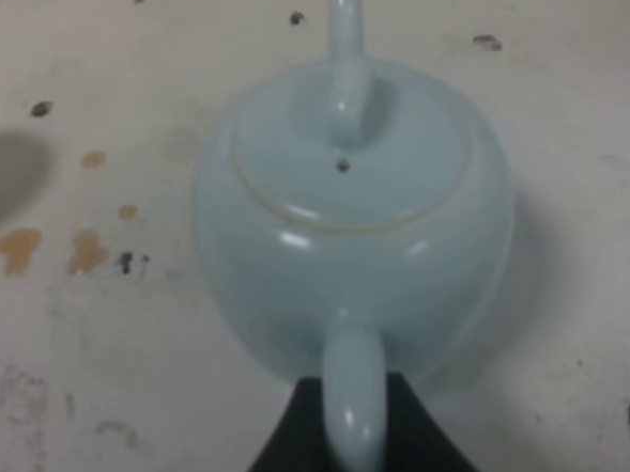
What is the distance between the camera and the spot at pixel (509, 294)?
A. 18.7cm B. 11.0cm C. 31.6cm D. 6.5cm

A. 18.7cm

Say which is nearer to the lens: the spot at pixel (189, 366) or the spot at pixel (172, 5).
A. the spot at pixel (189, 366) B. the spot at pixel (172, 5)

A. the spot at pixel (189, 366)

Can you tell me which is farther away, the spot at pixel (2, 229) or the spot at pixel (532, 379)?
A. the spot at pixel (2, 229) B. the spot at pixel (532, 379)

A. the spot at pixel (2, 229)

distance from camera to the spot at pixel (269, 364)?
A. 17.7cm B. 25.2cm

A. 17.7cm

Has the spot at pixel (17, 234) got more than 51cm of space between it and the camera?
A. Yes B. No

B. No

